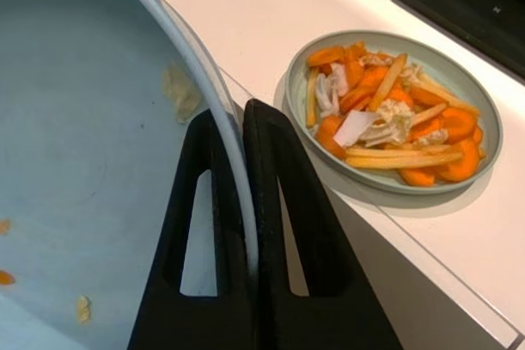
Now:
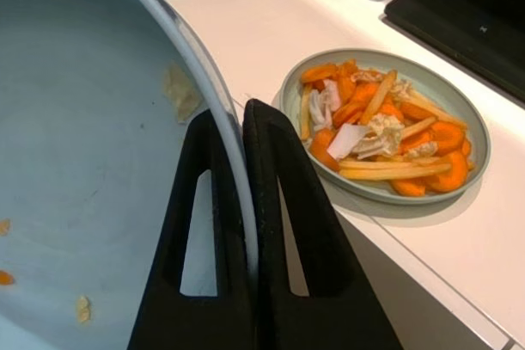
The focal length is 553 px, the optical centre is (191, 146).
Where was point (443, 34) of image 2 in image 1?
[455, 15]
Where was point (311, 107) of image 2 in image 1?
[318, 92]
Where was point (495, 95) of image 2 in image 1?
[508, 80]
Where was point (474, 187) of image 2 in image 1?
[485, 177]
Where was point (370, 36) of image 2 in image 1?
[379, 17]
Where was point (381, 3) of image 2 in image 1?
out of view
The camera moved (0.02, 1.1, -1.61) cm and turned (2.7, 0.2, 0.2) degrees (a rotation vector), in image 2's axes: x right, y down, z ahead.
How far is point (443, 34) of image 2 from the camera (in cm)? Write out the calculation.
Same point in image 1: (455, 15)
Lens distortion: small
Corrected for the turn = (455, 15) rotated by (-2.7, -0.2, -0.2) degrees = (450, 42)
Parallax in y = 42 - 34 = 8 px, too small to triangulate
Depth by eye ≈ 63.4 cm
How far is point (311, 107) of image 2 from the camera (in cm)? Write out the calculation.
Same point in image 1: (318, 92)
Lens distortion: small
Corrected for the turn = (318, 92) rotated by (-2.7, -0.2, -0.2) degrees = (315, 118)
Parallax in y = 118 - 107 = 11 px
Pixels from centre = 118 - 146 = -28 px
Depth = (focal length × move down - pixels from centre × move ahead) / parallax = (553 × 1.1 - (-28) × (-1.61)) / 11 = (608.3 - 45.08) / 11 = 563.22 / 11 = 51.2 cm
